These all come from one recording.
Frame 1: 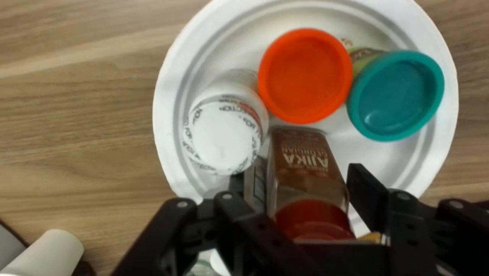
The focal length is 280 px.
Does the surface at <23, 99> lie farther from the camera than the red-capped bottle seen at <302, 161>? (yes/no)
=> yes
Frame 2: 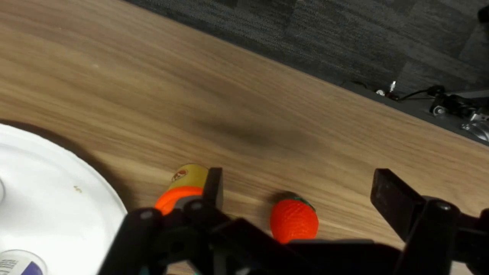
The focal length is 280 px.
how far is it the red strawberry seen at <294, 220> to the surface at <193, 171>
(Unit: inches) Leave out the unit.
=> 3.7
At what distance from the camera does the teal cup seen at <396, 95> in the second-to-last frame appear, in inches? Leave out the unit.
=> 6.1
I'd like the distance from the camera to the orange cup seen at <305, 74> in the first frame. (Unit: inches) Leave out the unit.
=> 6.0
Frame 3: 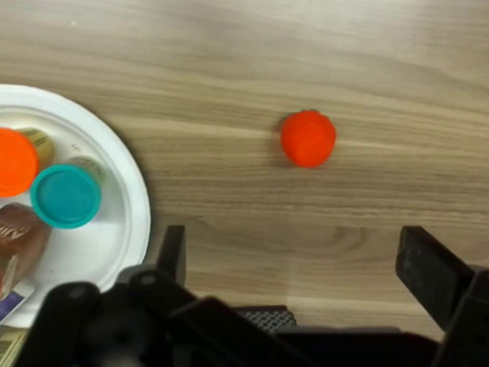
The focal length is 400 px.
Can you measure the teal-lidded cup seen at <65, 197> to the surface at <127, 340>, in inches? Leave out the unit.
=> 8.3
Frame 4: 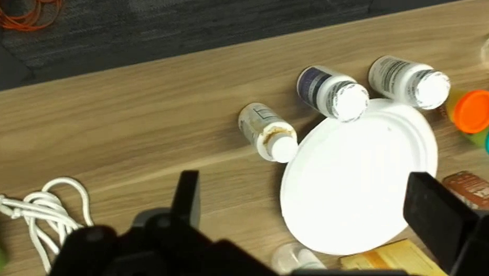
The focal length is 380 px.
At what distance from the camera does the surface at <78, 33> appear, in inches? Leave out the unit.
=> 54.3
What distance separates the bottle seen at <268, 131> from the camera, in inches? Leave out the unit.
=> 14.7
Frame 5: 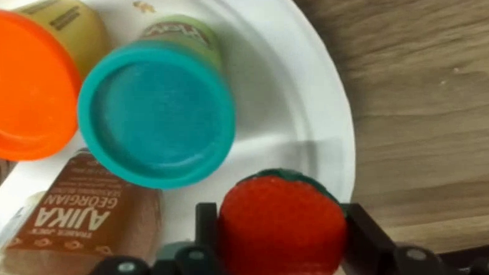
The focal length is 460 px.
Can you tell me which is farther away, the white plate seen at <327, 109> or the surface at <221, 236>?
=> white plate seen at <327, 109>
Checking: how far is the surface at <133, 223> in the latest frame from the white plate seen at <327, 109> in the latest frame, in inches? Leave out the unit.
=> 3.5
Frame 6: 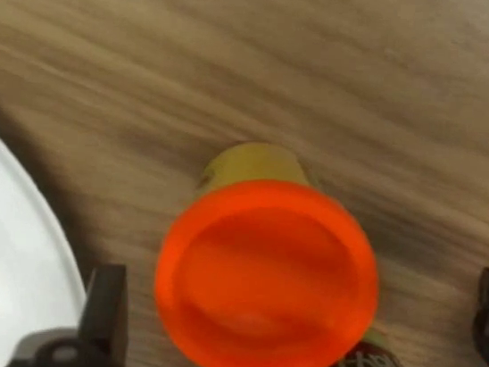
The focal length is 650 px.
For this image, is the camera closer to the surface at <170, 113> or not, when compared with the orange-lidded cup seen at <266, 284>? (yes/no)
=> no
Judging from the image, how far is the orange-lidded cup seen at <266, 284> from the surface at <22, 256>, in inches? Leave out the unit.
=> 3.1
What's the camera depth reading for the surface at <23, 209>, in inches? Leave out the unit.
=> 7.1
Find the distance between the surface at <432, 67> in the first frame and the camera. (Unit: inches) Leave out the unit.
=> 5.6
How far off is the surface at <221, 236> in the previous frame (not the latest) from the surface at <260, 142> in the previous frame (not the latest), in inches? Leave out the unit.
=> 2.6
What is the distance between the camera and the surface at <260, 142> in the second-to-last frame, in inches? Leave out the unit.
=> 8.1
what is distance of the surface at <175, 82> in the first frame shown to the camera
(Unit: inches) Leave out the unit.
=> 7.7
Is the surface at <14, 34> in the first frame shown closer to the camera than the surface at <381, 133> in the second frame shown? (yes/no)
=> yes
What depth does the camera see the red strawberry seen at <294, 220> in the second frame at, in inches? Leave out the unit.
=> 9.3
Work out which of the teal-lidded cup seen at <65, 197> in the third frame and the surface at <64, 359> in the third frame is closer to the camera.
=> surface at <64, 359> in the third frame
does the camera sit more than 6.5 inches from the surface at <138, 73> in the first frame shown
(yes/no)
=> yes
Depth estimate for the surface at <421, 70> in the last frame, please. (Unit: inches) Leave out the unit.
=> 7.4
